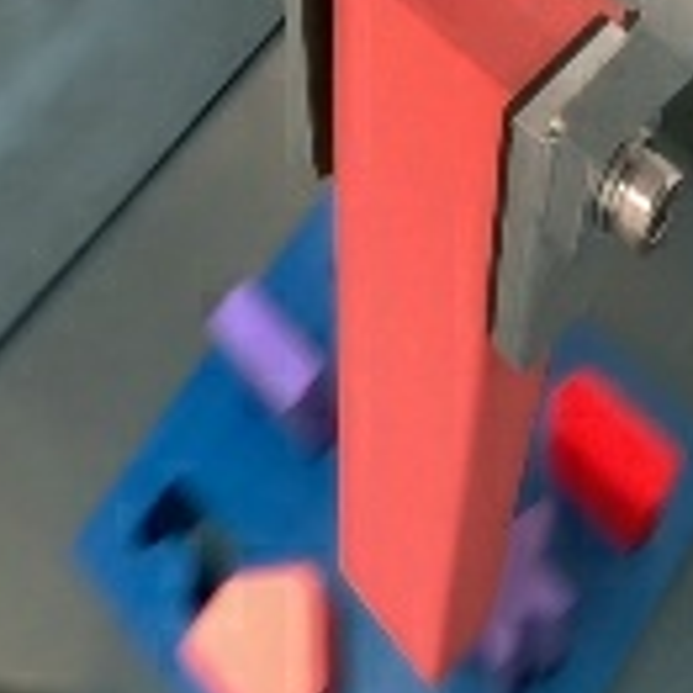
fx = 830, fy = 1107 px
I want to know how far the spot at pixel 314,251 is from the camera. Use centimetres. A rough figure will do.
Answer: Around 44cm
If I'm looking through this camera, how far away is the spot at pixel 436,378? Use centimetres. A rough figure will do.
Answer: Around 16cm
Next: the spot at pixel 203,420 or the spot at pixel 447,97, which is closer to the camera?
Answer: The spot at pixel 447,97
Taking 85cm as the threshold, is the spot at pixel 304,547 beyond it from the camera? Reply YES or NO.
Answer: NO
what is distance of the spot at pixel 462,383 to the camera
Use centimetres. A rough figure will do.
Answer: Around 16cm
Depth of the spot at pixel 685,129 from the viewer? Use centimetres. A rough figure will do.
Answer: Around 46cm
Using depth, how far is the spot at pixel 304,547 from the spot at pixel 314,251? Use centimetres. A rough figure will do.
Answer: Around 12cm
